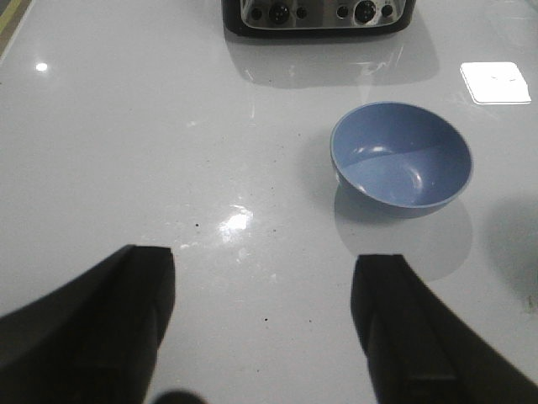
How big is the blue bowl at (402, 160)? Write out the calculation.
True size: about 13.3 cm
Edge pixels: (332, 133), (466, 184)
Size in pixels = sqrt((466 - 332)^2 + (184 - 133)^2) = 143 px
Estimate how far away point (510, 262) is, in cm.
39.2
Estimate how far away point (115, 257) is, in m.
0.104
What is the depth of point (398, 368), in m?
0.075
